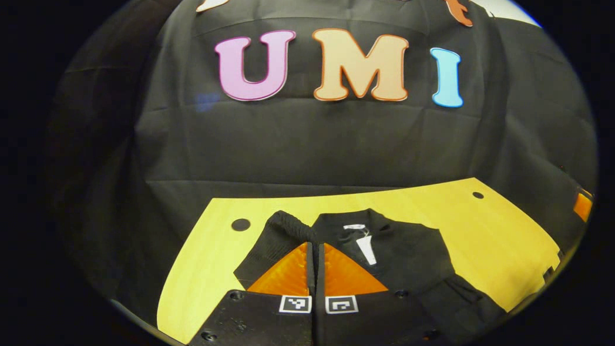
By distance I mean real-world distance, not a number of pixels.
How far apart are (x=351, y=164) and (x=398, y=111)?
0.279 meters

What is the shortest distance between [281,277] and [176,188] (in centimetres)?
80.5

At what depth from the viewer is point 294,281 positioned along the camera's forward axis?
0.090m

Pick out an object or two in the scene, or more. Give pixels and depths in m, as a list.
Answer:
- white tag (364, 248): 0.346 m
- black garment (406, 255): 0.307 m
- bench (201, 279): 0.260 m

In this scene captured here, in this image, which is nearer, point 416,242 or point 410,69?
point 416,242

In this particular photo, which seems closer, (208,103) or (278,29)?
(278,29)

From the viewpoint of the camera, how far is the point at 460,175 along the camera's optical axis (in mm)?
648

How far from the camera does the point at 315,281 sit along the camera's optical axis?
90mm

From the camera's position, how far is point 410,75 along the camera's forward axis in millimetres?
496

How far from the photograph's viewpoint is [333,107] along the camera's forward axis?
579mm

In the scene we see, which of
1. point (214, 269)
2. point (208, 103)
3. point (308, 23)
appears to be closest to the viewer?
point (214, 269)

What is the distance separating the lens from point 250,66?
0.530 m

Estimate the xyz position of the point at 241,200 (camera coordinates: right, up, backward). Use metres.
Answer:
(-0.204, -0.096, -0.543)

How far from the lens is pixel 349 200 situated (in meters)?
0.545

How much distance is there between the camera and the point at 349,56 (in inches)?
19.22

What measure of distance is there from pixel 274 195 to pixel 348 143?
1.200ft

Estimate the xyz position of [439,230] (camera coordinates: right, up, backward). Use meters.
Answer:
(0.323, -0.169, -0.356)

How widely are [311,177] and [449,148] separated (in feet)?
1.946
